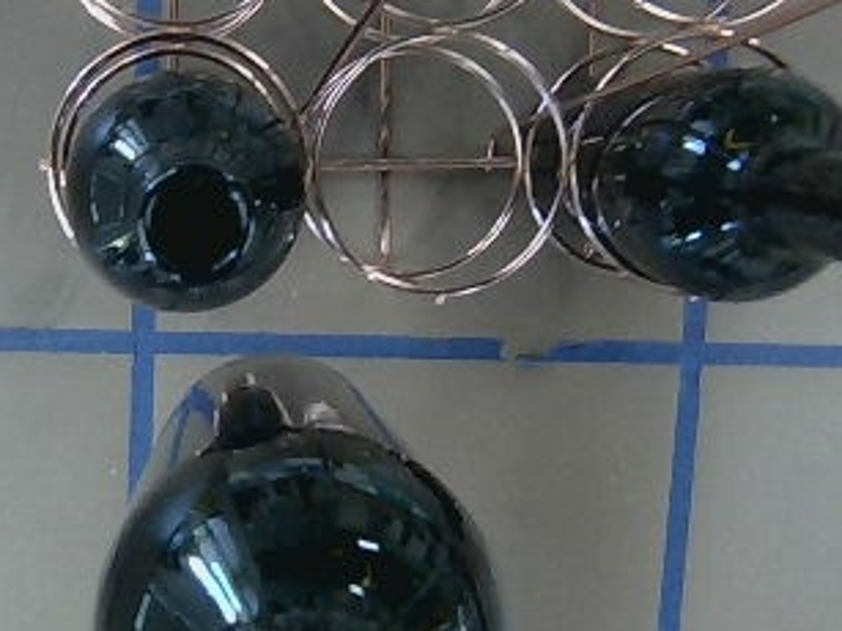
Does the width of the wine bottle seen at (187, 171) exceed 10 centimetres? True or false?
false

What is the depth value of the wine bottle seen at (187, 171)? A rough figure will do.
about 28 centimetres

